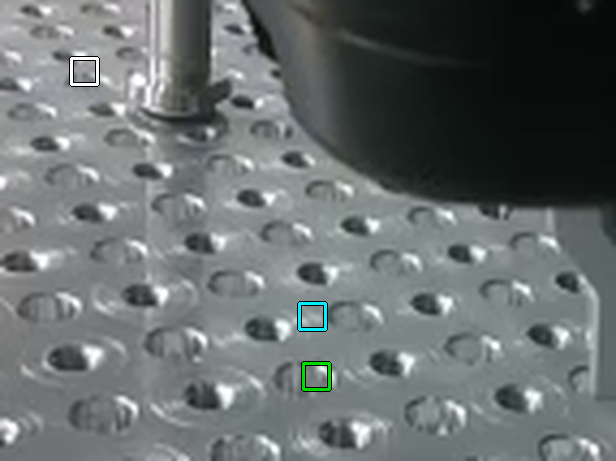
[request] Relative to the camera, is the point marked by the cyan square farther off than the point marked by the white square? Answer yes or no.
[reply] No
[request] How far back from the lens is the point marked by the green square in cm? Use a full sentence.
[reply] The camera sees the point marked by the green square at a depth of 19.4 cm.
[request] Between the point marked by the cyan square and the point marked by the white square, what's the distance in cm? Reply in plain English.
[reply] Straight-line distance, the point marked by the cyan square to the point marked by the white square: 10.3 cm.
